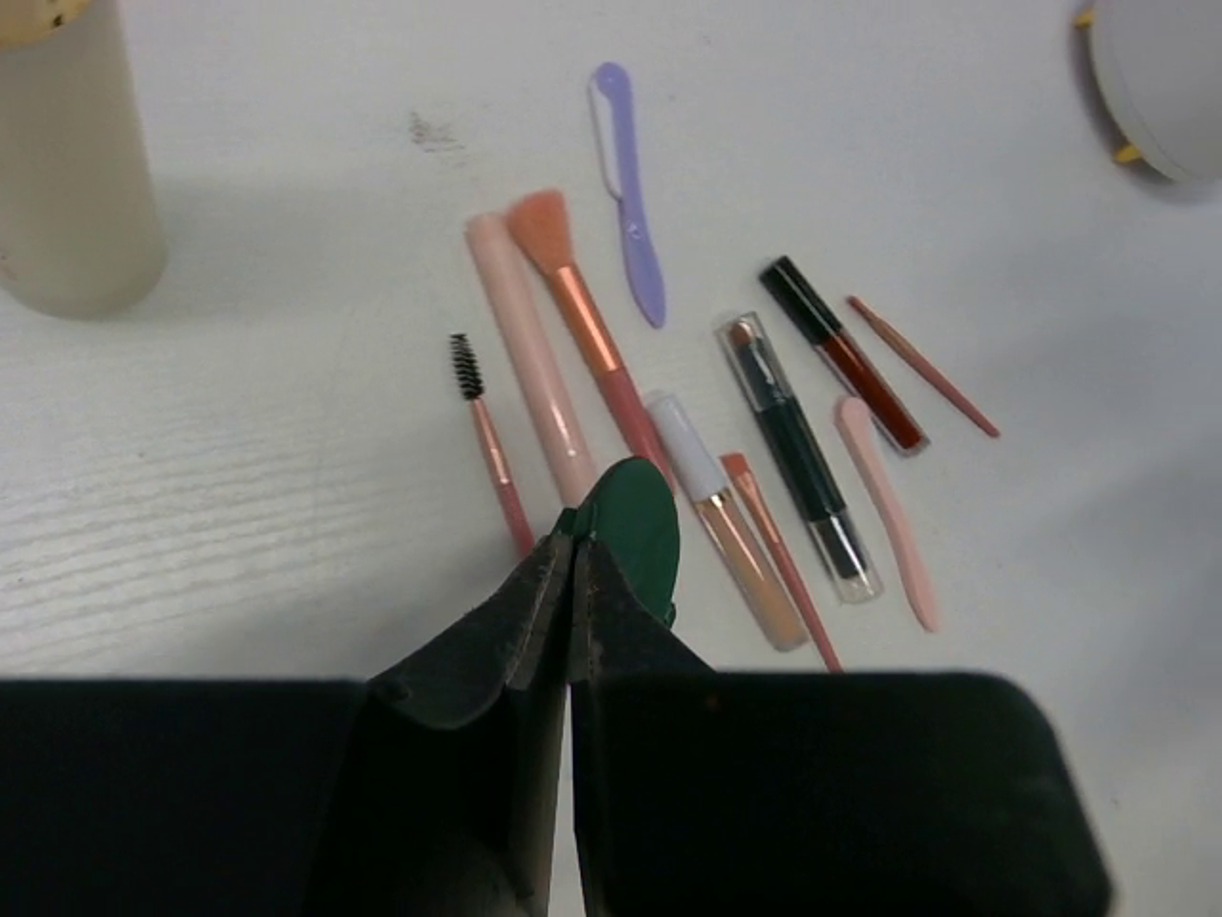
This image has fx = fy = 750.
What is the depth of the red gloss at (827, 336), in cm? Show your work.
True size ≈ 10.3 cm
Endpoints: (771, 264), (916, 451)
Size in pixels = √((916 − 771)² + (451 − 264)²) = 237 px
Distance from the camera = focal length × true size / size in pixels = 750 × 10.3 / 237 = 32.6 cm
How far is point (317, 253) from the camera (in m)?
0.23
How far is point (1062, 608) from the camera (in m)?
0.36
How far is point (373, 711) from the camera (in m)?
0.04
